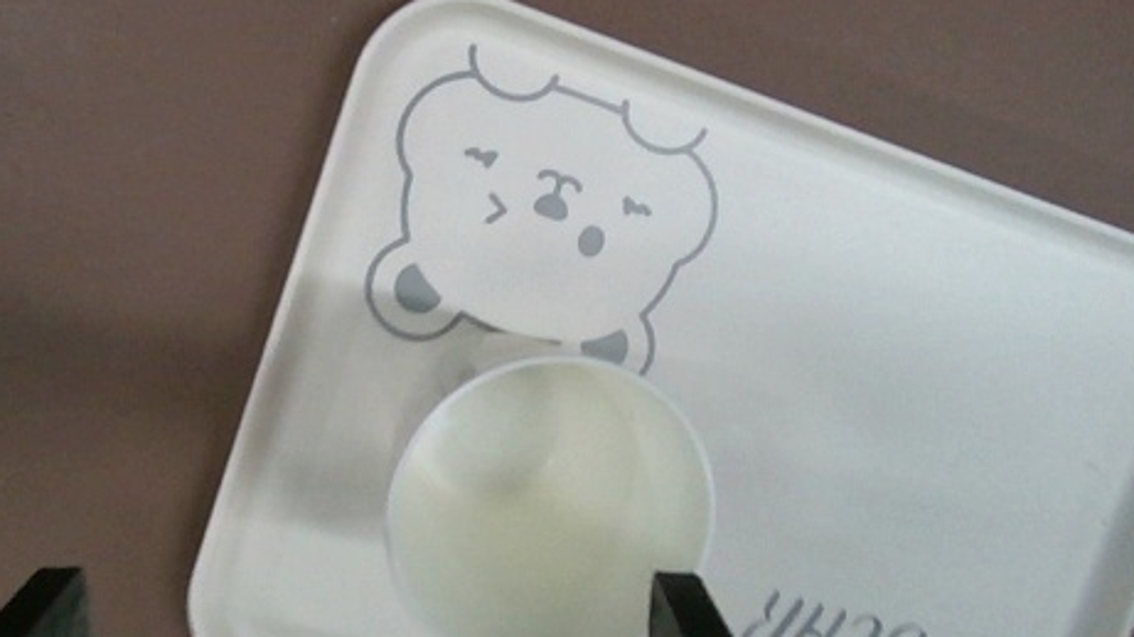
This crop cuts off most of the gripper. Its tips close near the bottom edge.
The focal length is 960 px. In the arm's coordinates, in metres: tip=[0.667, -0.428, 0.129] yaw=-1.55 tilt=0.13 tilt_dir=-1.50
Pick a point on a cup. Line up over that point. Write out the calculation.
Cup: pixel (554, 480)
Where the gripper would land: (341, 435)
Gap right in the picture ≈ 0.067 m
Gap up in the picture ≈ -0.018 m
Picture right, in the arm's axes = (cos(yaw), sin(yaw)) = (cos(-1.55), sin(-1.55)) = (0.021, -1.000)
Picture up, in the arm's axes = (-sin(yaw), cos(yaw)) = (1.000, 0.021)
Move = gap right * picture right + gap up * picture up = 0.067 * (0.021, -1.000) + (-0.018) * (1.000, 0.021) = (-0.017, -0.067) m
Goal = tip + move = (0.667, -0.428) + (-0.017, -0.067) = (0.650, -0.495) m
Length of the move = sqrt((-0.017)^2 + (-0.067)^2) = 0.069 m
Already lined up (within 0.02 m)? 0.069 >= 0.02, so no
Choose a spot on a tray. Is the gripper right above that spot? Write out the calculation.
Tray: pixel (938, 375)
Where the gripper would land: (341, 435)
Gap right in the picture ≈ 0.197 m
Gap up in the picture ≈ 0.010 m
Picture right, in the arm's axes = (cos(yaw), sin(yaw)) = (cos(-1.55), sin(-1.55)) = (0.021, -1.000)
Picture up, in the arm's axes = (-sin(yaw), cos(yaw)) = (1.000, 0.021)
Move = gap right * picture right + gap up * picture up = 0.197 * (0.021, -1.000) + 0.010 * (1.000, 0.021) = (0.014, -0.197) m
Goal = tip + move = (0.667, -0.428) + (0.014, -0.197) = (0.681, -0.625) m
Length of the move = sqrt(0.014^2 + (-0.197)^2) = 0.197 m
Lined up (within 0.02 m)? 0.197 >= 0.02, so no
